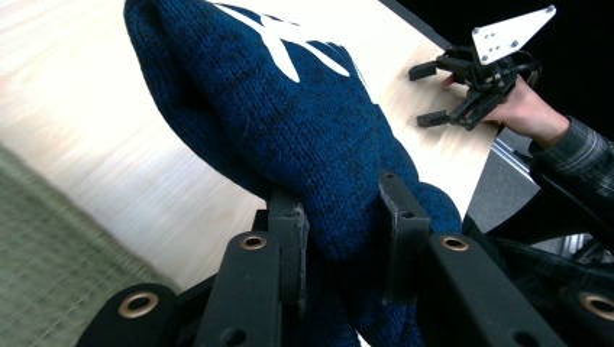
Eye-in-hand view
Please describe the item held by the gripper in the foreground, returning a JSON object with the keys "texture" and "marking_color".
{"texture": "knitted", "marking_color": "white"}
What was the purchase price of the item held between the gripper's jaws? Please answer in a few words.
Cannot be determined from the photo
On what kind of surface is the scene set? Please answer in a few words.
A light wooden tabletop
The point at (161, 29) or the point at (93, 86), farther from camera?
point at (93, 86)
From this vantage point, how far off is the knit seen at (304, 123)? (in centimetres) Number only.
8.4
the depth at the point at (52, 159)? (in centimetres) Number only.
30.1
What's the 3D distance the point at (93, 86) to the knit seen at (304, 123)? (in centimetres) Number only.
35.6
